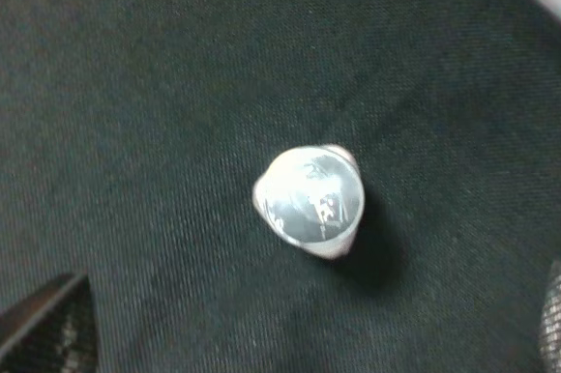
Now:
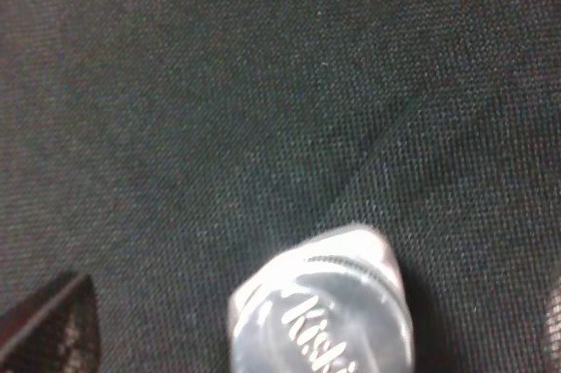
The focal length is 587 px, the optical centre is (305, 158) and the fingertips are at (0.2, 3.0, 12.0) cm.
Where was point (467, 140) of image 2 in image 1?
[408, 103]
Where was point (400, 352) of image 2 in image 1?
[358, 196]
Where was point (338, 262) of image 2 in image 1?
[328, 151]
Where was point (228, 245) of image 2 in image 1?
[243, 169]
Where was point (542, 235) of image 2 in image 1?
[455, 169]
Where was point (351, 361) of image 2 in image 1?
[330, 199]
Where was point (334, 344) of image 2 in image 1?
[322, 189]
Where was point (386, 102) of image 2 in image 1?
[354, 76]
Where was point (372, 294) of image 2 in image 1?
[343, 166]
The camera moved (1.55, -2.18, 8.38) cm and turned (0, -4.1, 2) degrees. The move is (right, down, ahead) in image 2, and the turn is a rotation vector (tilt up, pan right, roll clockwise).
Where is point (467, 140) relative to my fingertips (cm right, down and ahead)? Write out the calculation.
Same point in image 1: (408, 103)
Lens distortion: small
With the camera's turn undone = (408, 103) rotated by (0, 4.1, -2) degrees = (450, 98)
Shift in y = 98 - 140 = -42 px
Pixels from centre = 98 - 158 = -60 px
Depth = (focal length * move down - pixels from centre * move ahead) / shift = (587 * (-2.18) - (-60) * 8.38) / (-42) = (-1279.66 - (-502.8)) / (-42) = -776.86 / (-42) = 18.5 cm
Right of the camera = (x - centre x) * depth / focal length = (467 - 305) * 18.5 / 587 = 5.1 cm
Down from the camera = (y - centre y) * depth / focal length = (140 - 158) * 18.5 / 587 = -0.6 cm
From the fingertips = (right, down, depth) - fingertips = (5.1, -0.6, 18.5) - (0.2, 3.0, 12.0) = (4.9, -3.6, 6.5) cm
Is that point where the fingertips would close? no
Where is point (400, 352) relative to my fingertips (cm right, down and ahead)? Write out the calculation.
Same point in image 1: (358, 196)
Lens distortion: small
With the camera's turn undone = (358, 196) rotated by (0, 4.1, -2) degrees = (402, 194)
Shift in y = 194 - 352 = -158 px
Pixels from centre = 194 - 158 = 36 px
Depth = (focal length * move down - pixels from centre * move ahead) / shift = (587 * (-2.18) - 36 * 8.38) / (-158) = (-1279.66 - 301.68) / (-158) = -1581.34 / (-158) = 10.0 cm
Right of the camera = (x - centre x) * depth / focal length = (400 - 305) * 10.0 / 587 = 1.6 cm
Down from the camera = (y - centre y) * depth / focal length = (352 - 158) * 10.0 / 587 = 3.3 cm
From the fingertips = (right, down, depth) - fingertips = (1.6, 3.3, 10.0) - (0.2, 3.0, 12.0) = (1.4, 0.3, -2.0) cm
Is that point where the fingertips would close? yes
